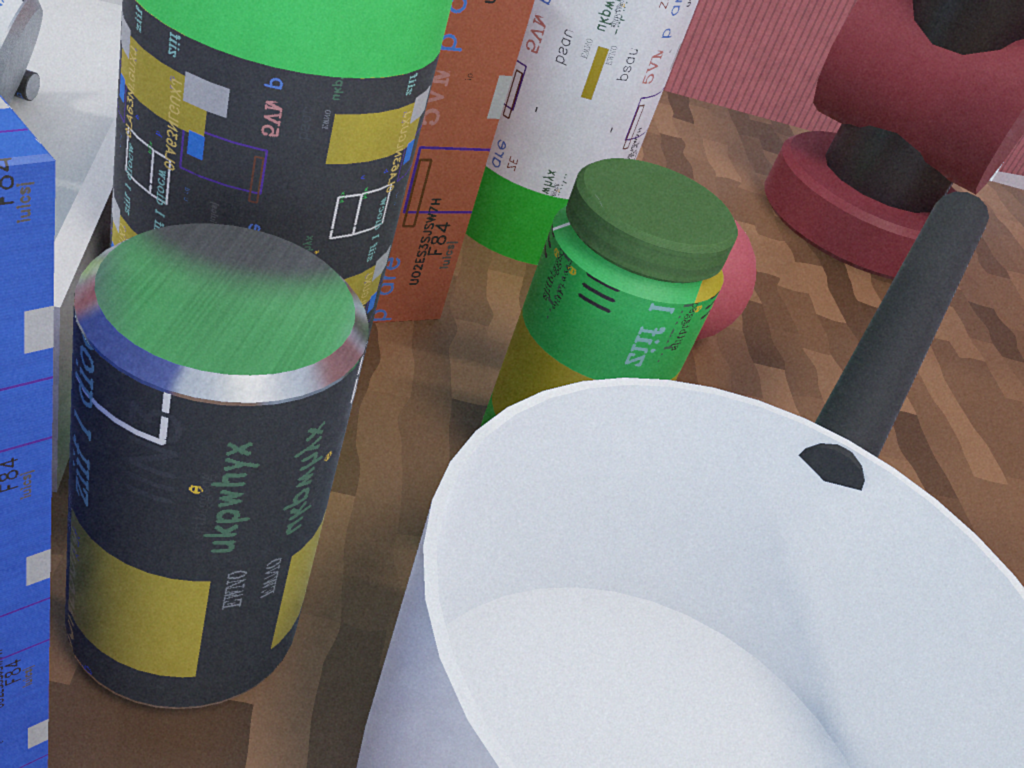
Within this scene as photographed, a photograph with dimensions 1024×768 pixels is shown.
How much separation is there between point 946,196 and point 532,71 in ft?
0.61

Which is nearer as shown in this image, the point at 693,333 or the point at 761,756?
the point at 761,756

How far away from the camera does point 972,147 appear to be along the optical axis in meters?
0.58

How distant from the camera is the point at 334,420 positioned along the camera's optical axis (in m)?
0.24

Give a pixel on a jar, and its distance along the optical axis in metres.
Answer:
[618, 282], 0.331 metres

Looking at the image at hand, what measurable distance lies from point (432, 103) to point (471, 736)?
0.26 meters

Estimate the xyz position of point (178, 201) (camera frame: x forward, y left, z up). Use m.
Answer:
(0.285, 0.092, 0.051)

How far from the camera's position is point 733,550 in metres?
0.34

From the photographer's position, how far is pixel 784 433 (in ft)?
1.03

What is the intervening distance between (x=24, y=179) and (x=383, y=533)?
0.23 metres

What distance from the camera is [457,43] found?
37.5cm

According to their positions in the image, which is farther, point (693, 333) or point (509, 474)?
point (693, 333)

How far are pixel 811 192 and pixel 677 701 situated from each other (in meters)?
0.39

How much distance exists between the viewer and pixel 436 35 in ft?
0.93

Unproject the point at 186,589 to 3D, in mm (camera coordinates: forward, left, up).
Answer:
(252, 79, -50)

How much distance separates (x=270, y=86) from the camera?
0.26 metres

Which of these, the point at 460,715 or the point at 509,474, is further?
the point at 509,474

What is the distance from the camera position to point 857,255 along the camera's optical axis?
623 millimetres
